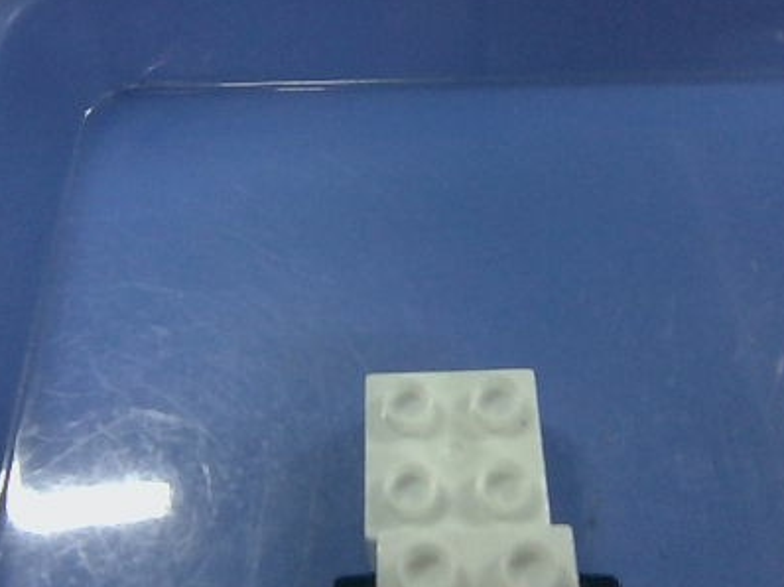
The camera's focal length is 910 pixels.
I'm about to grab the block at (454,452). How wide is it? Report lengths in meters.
roughly 0.032 meters

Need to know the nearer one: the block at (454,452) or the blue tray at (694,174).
the block

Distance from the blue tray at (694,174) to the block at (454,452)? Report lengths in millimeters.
roughly 104 millimeters

